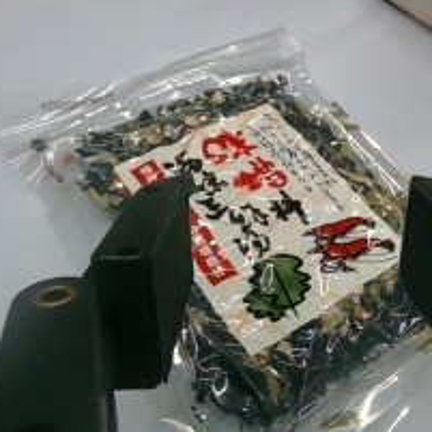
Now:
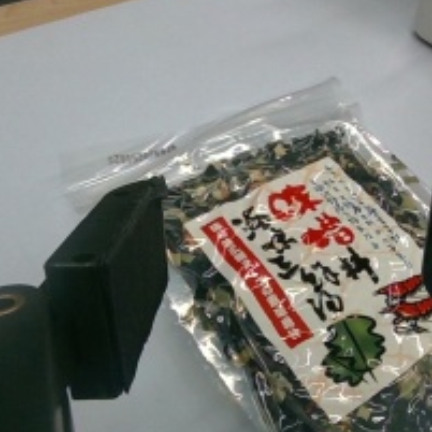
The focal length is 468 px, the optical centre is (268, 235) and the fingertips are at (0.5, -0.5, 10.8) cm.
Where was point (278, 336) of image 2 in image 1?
[202, 274]
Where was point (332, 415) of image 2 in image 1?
[250, 349]
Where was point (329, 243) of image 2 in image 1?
[261, 186]
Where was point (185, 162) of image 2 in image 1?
[120, 108]
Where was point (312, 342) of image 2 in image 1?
[236, 280]
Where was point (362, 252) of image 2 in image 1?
[294, 195]
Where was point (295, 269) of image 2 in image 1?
[224, 211]
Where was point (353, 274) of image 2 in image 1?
[283, 215]
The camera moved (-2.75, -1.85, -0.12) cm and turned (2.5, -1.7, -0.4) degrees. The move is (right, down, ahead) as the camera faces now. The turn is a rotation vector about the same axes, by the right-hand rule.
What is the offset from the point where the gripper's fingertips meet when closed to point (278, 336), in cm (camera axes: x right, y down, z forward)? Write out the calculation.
Same point in image 1: (202, 274)
Lens distortion: small
Corrected for the turn = (202, 274) rotated by (-2.5, 1.7, 0.4) degrees = (215, 294)
Parallax in x = 215 − 278 = -63 px
Pixels from centre = 215 − 268 = -53 px
Depth = (focal length × move right − pixels from centre × move ahead) ÷ parallax = (468 × (-2.75) − (-53) × (-0.12)) ÷ (-63) = (-1287 − 6.36) ÷ (-63) = -1293.36 ÷ (-63) = 20.5 cm
Right of the camera = (x − centre x) × depth ÷ focal length = (278 − 268) × 20.5 ÷ 468 = 0.4 cm
Down from the camera = (y − centre y) × depth ÷ focal length = (336 − 235) × 20.5 ÷ 468 = 4.4 cm
Offset = (right, down, depth) − fingertips = (0.4, 4.4, 20.5) − (0.5, -0.5, 10.8) = (-0.1, 4.9, 9.7) cm
Would closing now pinch that exact spot? no
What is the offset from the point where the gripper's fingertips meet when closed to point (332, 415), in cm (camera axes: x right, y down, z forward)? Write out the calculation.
Same point in image 1: (250, 349)
Lens distortion: small
Corrected for the turn = (250, 349) rotated by (-2.5, 1.7, 0.4) degrees = (263, 371)
Parallax in x = 263 − 332 = -69 px
Pixels from centre = 263 − 268 = -5 px
Depth = (focal length × move right − pixels from centre × move ahead) ÷ parallax = (468 × (-2.75) − (-5) × (-0.12)) ÷ (-69) = (-1287 − 0.6) ÷ (-69) = -1287.6 ÷ (-69) = 18.7 cm
Right of the camera = (x − centre x) × depth ÷ focal length = (332 − 268) × 18.7 ÷ 468 = 2.6 cm
Down from the camera = (y − centre y) × depth ÷ focal length = (415 − 235) × 18.7 ÷ 468 = 7.2 cm
Offset = (right, down, depth) − fingertips = (2.6, 7.2, 18.7) − (0.5, -0.5, 10.8) = (2.1, 7.7, 7.9) cm
Would closing now pinch that exact spot? no
